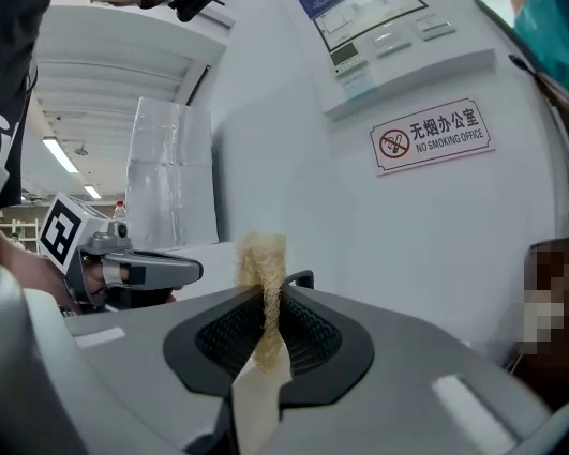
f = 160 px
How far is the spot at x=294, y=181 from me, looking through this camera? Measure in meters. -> 0.468 m.
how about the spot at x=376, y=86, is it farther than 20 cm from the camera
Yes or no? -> Yes.
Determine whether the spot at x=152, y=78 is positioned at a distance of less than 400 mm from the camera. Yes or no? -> No.
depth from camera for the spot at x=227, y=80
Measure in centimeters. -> 69.4 cm.
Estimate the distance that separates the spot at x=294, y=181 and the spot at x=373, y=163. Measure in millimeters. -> 226 mm.
